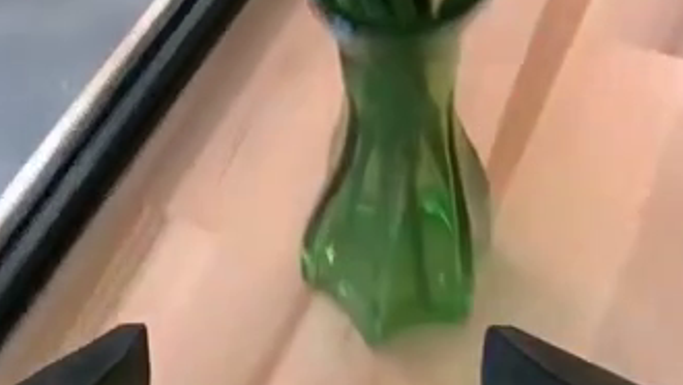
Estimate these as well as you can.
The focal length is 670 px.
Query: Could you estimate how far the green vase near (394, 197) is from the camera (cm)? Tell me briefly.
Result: Roughly 17.5 centimetres from the viewpoint.
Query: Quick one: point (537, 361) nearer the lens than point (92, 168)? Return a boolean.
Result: true
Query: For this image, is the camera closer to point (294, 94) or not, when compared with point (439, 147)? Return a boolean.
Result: false
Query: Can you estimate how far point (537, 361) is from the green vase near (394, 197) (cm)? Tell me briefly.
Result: Straight line: 8.6 centimetres.
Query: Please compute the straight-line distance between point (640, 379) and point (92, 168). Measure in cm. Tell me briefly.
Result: The distance is about 20.3 centimetres.
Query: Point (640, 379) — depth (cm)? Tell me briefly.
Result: About 20.9 centimetres from the camera.
